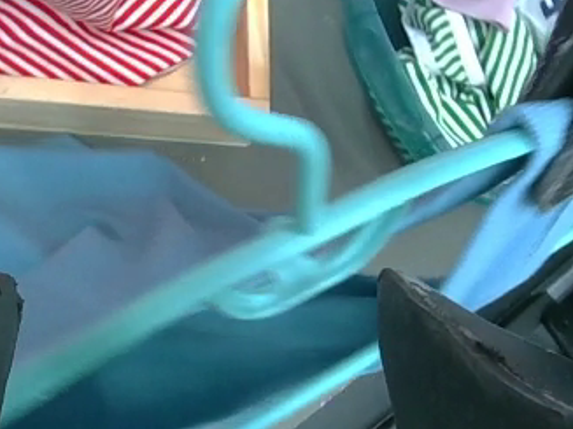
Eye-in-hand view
estimated depth of the point at (416,70): 54.1 cm
the point at (298,95) observed depth: 54.9 cm
the point at (114,198) depth from viewpoint: 44.0 cm
the point at (468,218) depth: 57.1 cm
